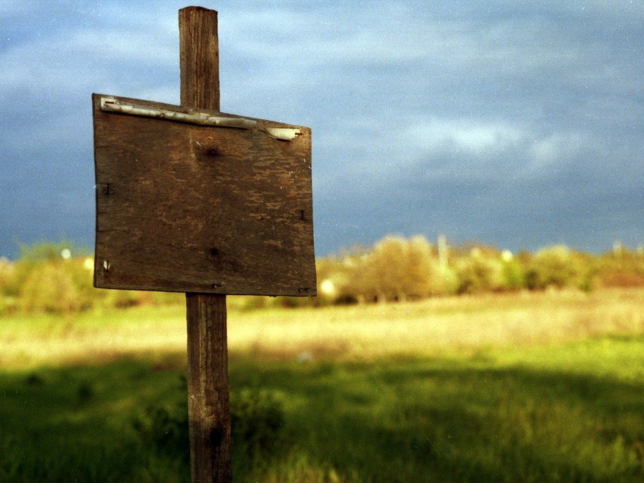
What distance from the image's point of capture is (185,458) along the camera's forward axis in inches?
230

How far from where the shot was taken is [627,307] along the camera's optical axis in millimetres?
19741

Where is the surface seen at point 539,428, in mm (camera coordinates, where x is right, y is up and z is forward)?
(2152, -1852, 6998)

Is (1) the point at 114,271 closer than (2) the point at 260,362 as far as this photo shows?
Yes

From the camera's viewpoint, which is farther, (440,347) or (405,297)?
(405,297)

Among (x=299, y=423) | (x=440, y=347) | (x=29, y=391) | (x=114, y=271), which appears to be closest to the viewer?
(x=114, y=271)

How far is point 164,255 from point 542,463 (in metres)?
4.09

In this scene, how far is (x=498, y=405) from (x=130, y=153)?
20.9 ft

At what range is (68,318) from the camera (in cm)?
2281

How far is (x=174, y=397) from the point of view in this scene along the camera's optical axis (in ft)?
35.6

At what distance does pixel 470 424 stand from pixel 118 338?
1623 centimetres

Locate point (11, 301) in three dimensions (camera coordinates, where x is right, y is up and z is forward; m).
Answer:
(-13.16, -2.53, 30.63)

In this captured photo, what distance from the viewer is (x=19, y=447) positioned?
20.9ft

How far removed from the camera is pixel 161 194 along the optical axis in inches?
129

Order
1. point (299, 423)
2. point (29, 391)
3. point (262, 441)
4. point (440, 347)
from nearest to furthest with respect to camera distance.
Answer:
point (262, 441), point (299, 423), point (29, 391), point (440, 347)

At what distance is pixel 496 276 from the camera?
117 ft

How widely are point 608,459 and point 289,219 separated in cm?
411

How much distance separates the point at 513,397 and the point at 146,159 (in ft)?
22.6

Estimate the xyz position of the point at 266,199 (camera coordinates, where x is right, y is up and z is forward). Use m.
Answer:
(-0.28, 0.21, 3.60)

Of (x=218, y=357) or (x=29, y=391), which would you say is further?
(x=29, y=391)

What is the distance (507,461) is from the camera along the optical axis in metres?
6.02

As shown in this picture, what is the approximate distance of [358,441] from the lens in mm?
6793

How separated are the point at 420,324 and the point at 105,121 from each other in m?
17.5
